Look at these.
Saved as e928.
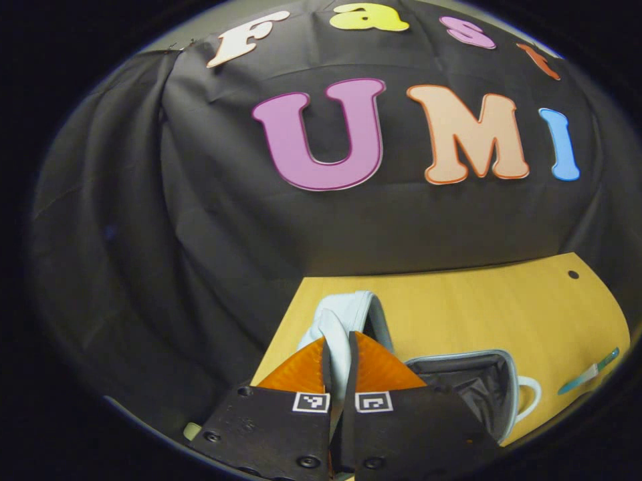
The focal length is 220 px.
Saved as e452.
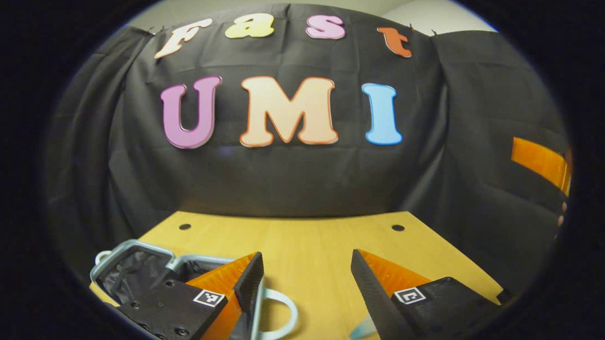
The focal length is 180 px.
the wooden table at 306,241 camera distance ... 52.3 cm
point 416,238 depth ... 48.0 cm
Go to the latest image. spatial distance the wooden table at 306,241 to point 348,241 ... 13.7 cm
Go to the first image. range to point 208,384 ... 59.4 cm
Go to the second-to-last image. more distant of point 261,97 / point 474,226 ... point 474,226
